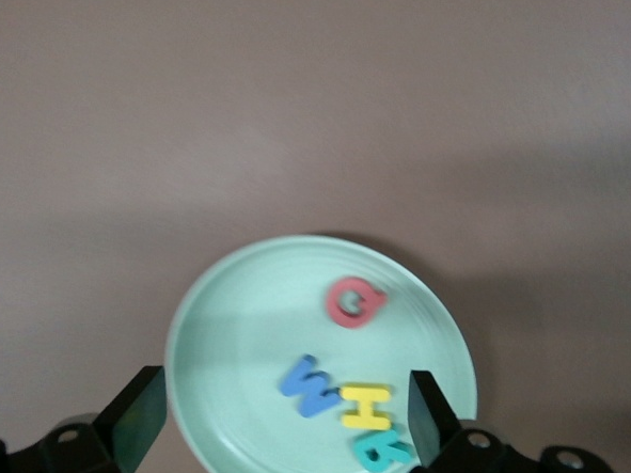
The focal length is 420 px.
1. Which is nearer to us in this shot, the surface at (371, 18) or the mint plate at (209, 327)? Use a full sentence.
Measured from the camera, the closer of the surface at (371, 18) and the mint plate at (209, 327) is the surface at (371, 18).
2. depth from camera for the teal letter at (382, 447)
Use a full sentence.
The teal letter at (382, 447) appears at a camera distance of 27.4 cm.
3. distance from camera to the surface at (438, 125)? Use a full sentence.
The distance from the camera to the surface at (438, 125) is 24.9 cm.
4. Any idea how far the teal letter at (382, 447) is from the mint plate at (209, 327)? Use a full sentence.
Between the teal letter at (382, 447) and the mint plate at (209, 327), the distance is 14.2 cm.
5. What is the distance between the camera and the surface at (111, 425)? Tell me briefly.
The depth at the surface at (111, 425) is 11.4 cm.
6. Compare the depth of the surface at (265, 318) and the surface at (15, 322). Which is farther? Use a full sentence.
Comparing the surface at (265, 318) with the surface at (15, 322), the object at greater depth is the surface at (15, 322).
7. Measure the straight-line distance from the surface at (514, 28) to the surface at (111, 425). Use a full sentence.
As the crow flies, the surface at (514, 28) to the surface at (111, 425) is 26.9 cm.
